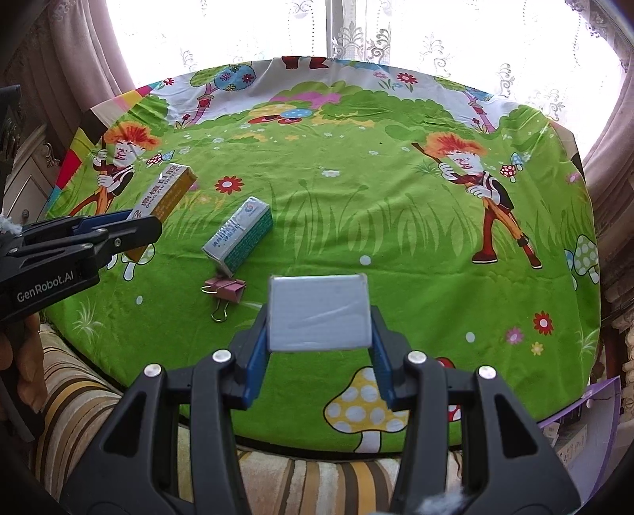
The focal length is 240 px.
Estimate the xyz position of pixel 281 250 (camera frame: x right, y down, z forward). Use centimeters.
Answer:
(-3.7, 0.4, 22.6)

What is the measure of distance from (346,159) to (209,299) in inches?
9.13

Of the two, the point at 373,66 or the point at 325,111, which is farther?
the point at 373,66

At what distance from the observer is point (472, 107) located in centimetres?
38.2

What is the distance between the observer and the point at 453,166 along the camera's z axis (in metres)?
0.30

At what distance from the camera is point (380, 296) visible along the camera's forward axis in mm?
199

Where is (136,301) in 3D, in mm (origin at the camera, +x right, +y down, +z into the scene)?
(-192, 58, 195)

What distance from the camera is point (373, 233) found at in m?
0.23

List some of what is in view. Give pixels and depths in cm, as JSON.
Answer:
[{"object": "grey box", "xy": [320, 313], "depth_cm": 9.9}, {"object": "green-sided box", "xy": [239, 235], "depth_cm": 19.9}]

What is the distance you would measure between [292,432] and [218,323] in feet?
0.35

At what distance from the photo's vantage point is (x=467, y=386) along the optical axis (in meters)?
0.06

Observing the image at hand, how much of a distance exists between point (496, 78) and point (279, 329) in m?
0.72

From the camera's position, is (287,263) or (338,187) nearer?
(287,263)

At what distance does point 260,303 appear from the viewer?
198 mm

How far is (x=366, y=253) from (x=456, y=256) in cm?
9.4

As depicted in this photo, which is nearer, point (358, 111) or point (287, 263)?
point (287, 263)

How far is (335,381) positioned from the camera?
0.532 feet

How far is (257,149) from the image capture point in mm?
323
